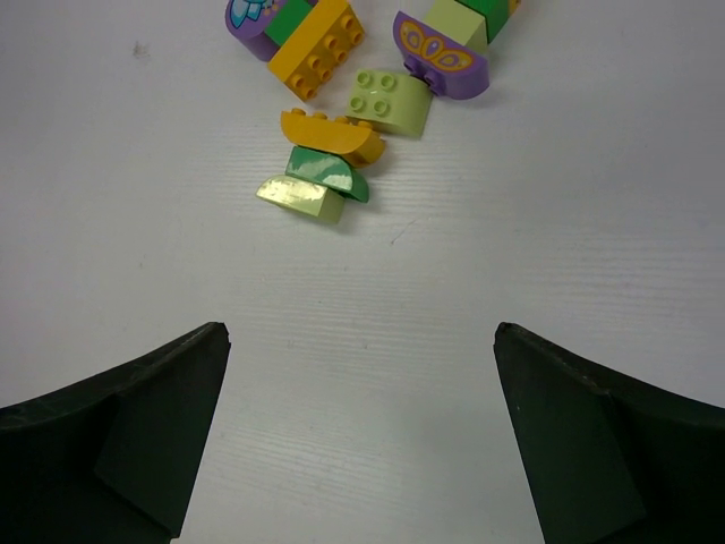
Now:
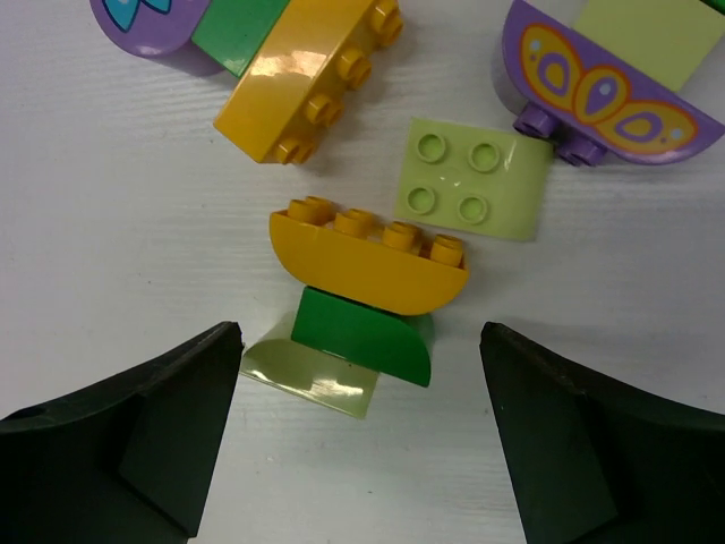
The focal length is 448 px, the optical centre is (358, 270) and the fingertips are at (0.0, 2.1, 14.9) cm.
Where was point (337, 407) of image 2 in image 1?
[305, 209]
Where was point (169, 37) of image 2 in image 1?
[255, 31]
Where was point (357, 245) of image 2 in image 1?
[321, 122]
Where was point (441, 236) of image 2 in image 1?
[364, 121]
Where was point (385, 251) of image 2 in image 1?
[333, 123]
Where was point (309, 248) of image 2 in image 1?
[298, 125]
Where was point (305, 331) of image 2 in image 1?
[292, 168]
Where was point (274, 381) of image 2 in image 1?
[272, 197]
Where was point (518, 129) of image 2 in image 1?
[405, 71]
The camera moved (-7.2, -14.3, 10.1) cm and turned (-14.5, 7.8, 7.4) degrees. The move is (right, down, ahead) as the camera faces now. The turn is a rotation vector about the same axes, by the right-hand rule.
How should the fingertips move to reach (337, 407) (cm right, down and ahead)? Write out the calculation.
Match in image 1: (305, 209)
Lens distortion: small
With the camera's turn undone = (305, 209) rotated by (14.5, -7.8, -7.4) degrees = (220, 96)
Parallax in y = 96 - 407 = -311 px
Pixels from centre = 96 - 270 = -174 px
Depth = (focal length · move down - pixels from centre · move ahead) / parallax = (448 · (-14.3) - (-174) · 10.1) / (-311) = (-6406.4 - (-1757.4)) / (-311) = -4649 / (-311) = 14.9 cm
Right of the camera = (x - centre x) · depth / focal length = (337 - 358) · 14.9 / 448 = -0.7 cm
Down from the camera = (y - centre y) · depth / focal length = (407 - 270) · 14.9 / 448 = 4.6 cm
Offset = (right, down, depth) - fingertips = (-0.7, 4.6, 14.9) - (0.0, 2.1, 14.9) = (-0.7, 2.5, 0.0) cm
Would the fingertips close on that exact spot? maybe
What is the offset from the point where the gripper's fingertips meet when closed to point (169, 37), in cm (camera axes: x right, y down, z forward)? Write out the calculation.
Match in image 1: (255, 31)
Lens distortion: small
With the camera's turn undone = (255, 31) rotated by (14.5, -7.8, -7.4) degrees = (113, -136)
Parallax in y = -136 - 37 = -173 px
Pixels from centre = -136 - 270 = -406 px
Depth = (focal length · move down - pixels from centre · move ahead) / parallax = (448 · (-14.3) - (-406) · 10.1) / (-173) = (-6406.4 - (-4100.6)) / (-173) = -2305.8 / (-173) = 13.3 cm
Right of the camera = (x - centre x) · depth / focal length = (169 - 358) · 13.3 / 448 = -5.6 cm
Down from the camera = (y - centre y) · depth / focal length = (37 - 270) · 13.3 / 448 = -6.9 cm
Offset = (right, down, depth) - fingertips = (-5.6, -6.9, 13.3) - (0.0, 2.1, 14.9) = (-5.6, -9.0, -1.6) cm
Would the fingertips close on that exact spot? no
